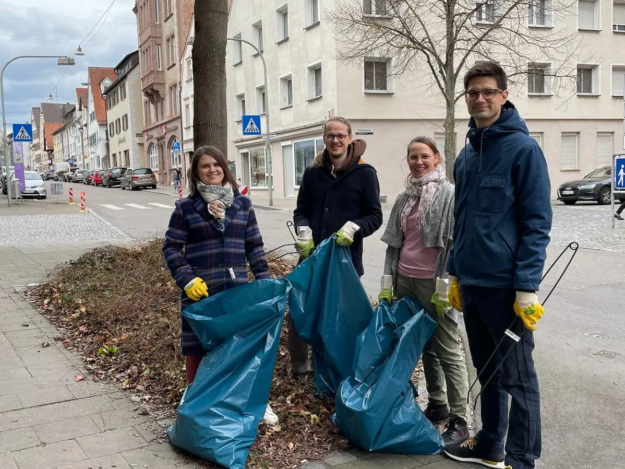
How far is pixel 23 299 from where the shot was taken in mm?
7624

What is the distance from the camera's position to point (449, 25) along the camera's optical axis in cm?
1830

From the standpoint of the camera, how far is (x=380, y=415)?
3.35 meters

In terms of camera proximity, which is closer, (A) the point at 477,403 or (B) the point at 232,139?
(A) the point at 477,403

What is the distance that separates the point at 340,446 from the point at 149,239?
29.2 ft

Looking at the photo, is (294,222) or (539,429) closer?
(539,429)

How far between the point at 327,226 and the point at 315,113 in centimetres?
2241

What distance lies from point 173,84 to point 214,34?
40718 millimetres

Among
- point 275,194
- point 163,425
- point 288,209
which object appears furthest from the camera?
point 275,194

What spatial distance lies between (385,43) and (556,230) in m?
8.14

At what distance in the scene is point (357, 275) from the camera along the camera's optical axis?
156 inches

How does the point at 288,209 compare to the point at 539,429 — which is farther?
the point at 288,209

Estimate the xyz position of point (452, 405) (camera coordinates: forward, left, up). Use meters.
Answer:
(3.83, -0.83, -1.01)

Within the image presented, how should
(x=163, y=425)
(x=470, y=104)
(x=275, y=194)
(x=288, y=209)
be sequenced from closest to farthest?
(x=470, y=104), (x=163, y=425), (x=288, y=209), (x=275, y=194)

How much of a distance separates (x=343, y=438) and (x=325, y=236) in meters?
1.27

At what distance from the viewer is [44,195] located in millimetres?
31188

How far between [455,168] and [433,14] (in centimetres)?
2342

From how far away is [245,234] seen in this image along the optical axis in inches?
152

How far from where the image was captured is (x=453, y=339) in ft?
12.4

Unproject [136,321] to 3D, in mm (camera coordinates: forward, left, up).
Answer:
(5912, 1633, -807)

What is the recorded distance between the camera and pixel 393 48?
22713 mm

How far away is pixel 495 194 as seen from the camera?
3.05 meters

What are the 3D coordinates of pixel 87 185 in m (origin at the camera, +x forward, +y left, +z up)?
(54.02, 19.15, 4.16)
